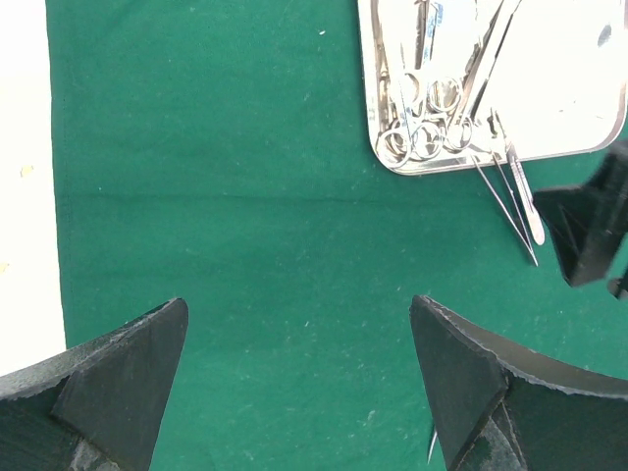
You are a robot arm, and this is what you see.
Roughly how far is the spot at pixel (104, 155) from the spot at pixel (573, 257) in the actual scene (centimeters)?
30.5
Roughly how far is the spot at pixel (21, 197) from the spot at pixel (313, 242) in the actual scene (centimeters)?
19.1
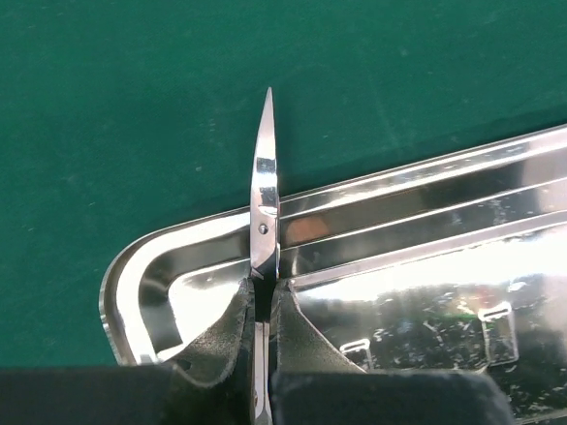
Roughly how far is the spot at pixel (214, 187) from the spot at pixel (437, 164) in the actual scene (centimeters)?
8.5
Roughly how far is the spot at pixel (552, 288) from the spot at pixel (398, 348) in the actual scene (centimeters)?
6.7
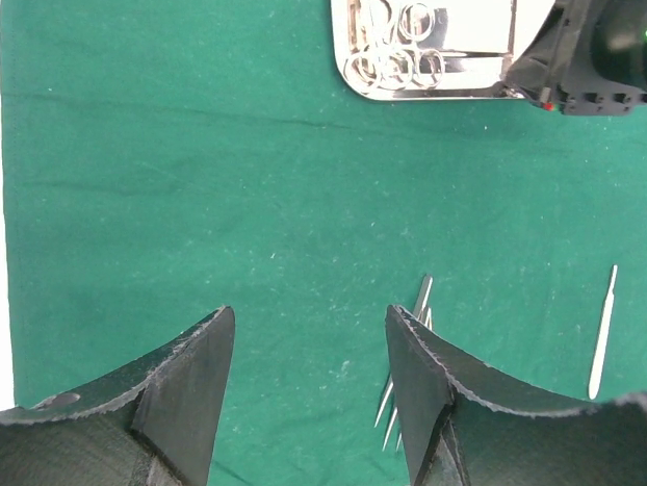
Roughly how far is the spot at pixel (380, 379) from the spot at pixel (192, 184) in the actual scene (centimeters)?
21.2
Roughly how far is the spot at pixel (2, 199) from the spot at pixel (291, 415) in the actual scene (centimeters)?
24.6
